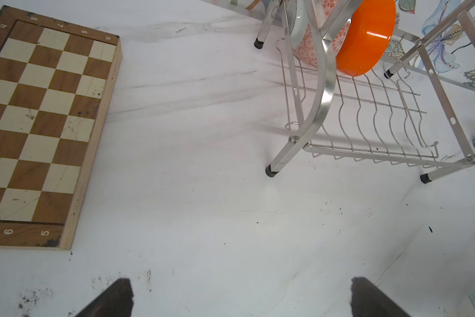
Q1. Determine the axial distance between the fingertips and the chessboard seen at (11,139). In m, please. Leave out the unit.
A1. 0.135

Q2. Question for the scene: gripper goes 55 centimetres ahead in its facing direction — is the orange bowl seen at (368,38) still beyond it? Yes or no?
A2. no

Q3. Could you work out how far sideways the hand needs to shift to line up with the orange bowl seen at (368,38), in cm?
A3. right: 16.6

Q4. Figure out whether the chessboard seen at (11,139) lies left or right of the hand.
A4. left

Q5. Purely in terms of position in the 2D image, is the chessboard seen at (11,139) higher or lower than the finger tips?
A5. higher

